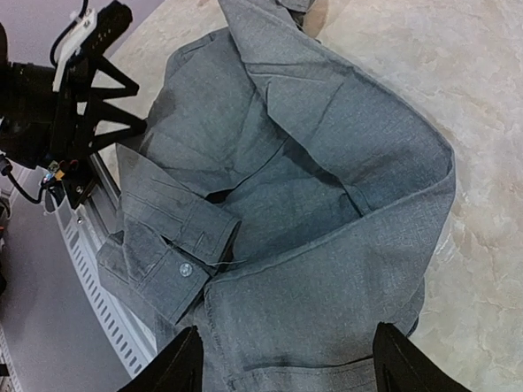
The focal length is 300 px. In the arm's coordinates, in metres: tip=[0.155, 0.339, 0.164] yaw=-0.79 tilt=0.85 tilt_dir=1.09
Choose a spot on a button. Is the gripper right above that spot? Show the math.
Button: pixel (186, 270)
Spot straight below the gripper: (342, 319)
Offset right in the picture ≈ -0.132 m
Offset up in the picture ≈ 0.039 m
Picture right, in the arm's axes = (cos(yaw), sin(yaw)) = (cos(-0.79), sin(-0.79)) = (0.704, -0.710)
Picture up, in the arm's axes = (-sin(yaw), cos(yaw)) = (0.710, 0.704)
Move = offset right × picture right + offset up × picture up = -0.132 × (0.704, -0.710) + 0.039 × (0.710, 0.704) = (-0.065, 0.121) m
Goal = tip + move = (0.155, 0.339) + (-0.065, 0.121) = (0.090, 0.460) m
Distance to move = √((-0.065)² + 0.121²) = 0.137 m
Lined up (within 0.02 m)? 0.137 ≥ 0.02, so no
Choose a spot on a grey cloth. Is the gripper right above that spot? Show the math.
Grey cloth: pixel (288, 190)
Spot straight below the gripper: (342, 319)
Offset right in the picture ≈ -0.043 m
Offset up in the picture ≈ 0.106 m
Picture right, in the arm's axes = (cos(yaw), sin(yaw)) = (cos(-0.79), sin(-0.79)) = (0.704, -0.710)
Picture up, in the arm's axes = (-sin(yaw), cos(yaw)) = (0.710, 0.704)
Move = offset right × picture right + offset up × picture up = -0.043 × (0.704, -0.710) + 0.106 × (0.710, 0.704) = (0.045, 0.105) m
Goal = tip + move = (0.155, 0.339) + (0.045, 0.105) = (0.200, 0.444) m
Distance to move = √(0.045² + 0.105²) = 0.114 m
Lined up (within 0.02 m)? 0.114 ≥ 0.02, so no
